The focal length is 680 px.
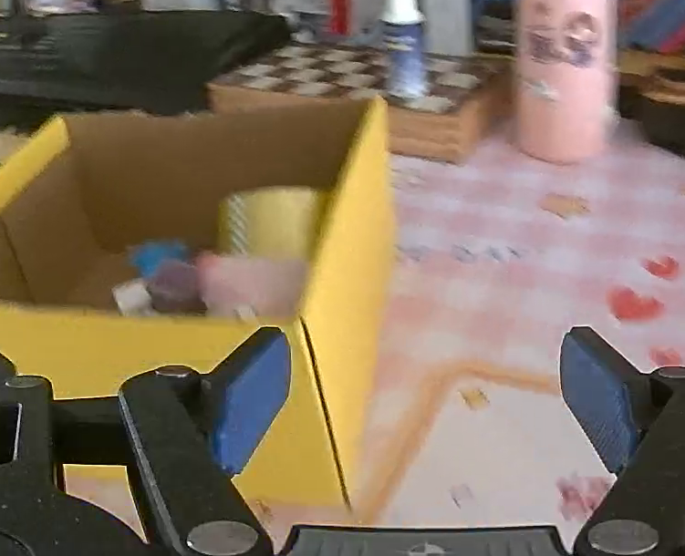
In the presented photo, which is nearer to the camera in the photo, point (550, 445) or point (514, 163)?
point (550, 445)

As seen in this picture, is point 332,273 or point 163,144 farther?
point 163,144

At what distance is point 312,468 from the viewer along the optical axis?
0.289 meters

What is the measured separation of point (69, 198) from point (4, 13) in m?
0.968

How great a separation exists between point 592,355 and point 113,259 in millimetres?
454

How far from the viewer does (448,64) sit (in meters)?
0.632

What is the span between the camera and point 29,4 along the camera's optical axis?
111.5 cm

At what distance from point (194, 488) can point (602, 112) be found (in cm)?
52.9

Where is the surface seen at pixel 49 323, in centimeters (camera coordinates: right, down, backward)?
(-11.9, 2.1, -26.0)

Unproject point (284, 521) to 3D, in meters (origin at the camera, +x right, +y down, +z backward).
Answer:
(-0.029, 0.114, -0.303)

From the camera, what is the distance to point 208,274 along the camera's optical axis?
333mm

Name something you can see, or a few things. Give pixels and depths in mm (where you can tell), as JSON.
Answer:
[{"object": "checkered board", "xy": [347, 82]}, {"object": "pink cylindrical canister", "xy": [564, 59], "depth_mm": 490}, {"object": "pink cartoon-printed cloth", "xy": [520, 264], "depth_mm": 441}, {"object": "white spray bottle", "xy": [401, 42], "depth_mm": 547}]

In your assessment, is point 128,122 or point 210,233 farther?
point 210,233

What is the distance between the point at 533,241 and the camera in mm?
460

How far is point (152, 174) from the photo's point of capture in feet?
1.498

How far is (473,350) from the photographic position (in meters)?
0.381

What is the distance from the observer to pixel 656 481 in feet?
0.208

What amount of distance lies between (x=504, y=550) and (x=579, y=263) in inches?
15.89
